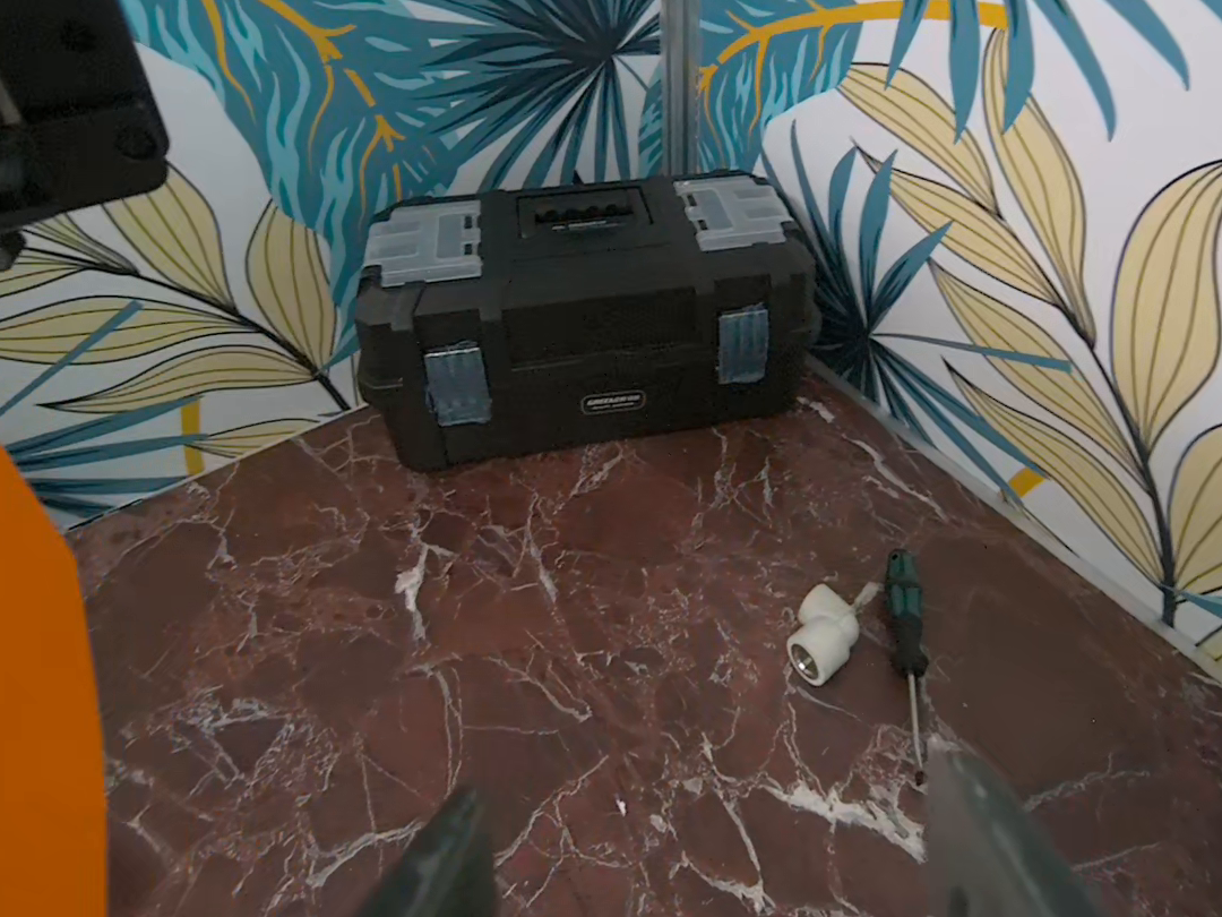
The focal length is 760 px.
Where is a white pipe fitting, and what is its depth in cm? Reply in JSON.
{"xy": [823, 640], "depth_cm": 56.8}
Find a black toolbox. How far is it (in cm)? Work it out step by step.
Location: (574, 315)
Endpoints: (360, 344), (812, 284)
Size in pixels = sqrt((812 - 360)**2 + (344 - 284)**2) = 456 px
Physical size ~ 39.1 cm
Depth = focal length * physical size / size in pixels = 760 * 39.1 / 456 = 65.2 cm
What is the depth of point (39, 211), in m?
0.164
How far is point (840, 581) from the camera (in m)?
0.646
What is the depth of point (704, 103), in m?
0.905
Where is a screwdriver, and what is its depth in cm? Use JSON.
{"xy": [905, 592], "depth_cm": 60.8}
